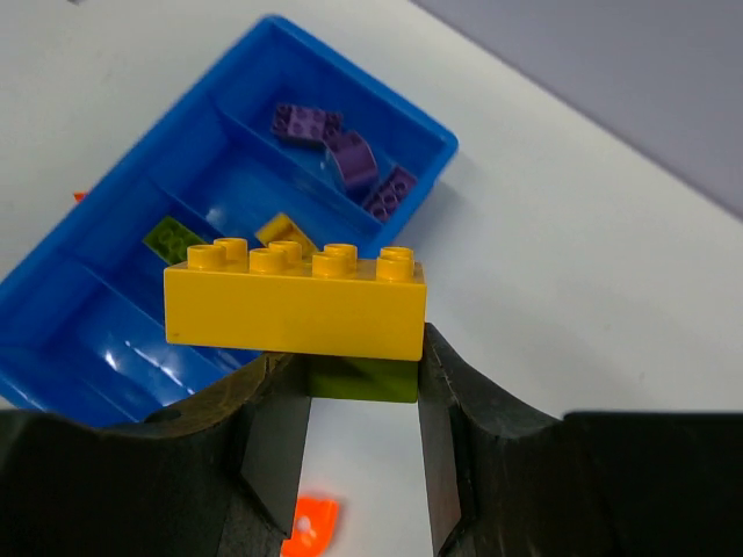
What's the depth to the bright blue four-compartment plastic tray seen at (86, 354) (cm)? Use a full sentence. In this image, the depth of the bright blue four-compartment plastic tray seen at (86, 354) is roughly 38.3 centimetres.
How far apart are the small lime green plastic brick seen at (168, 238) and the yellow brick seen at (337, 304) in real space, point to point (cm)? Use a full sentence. The vector from the small lime green plastic brick seen at (168, 238) to the yellow brick seen at (337, 304) has a length of 32.5 centimetres.
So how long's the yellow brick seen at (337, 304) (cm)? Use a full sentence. Judging from the image, the yellow brick seen at (337, 304) is about 6.3 centimetres long.
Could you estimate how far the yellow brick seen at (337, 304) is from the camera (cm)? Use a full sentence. In camera coordinates, the yellow brick seen at (337, 304) has a depth of 11.0 centimetres.
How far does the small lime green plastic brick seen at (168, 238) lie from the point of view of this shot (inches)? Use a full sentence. The distance from the camera to the small lime green plastic brick seen at (168, 238) is 15.2 inches.
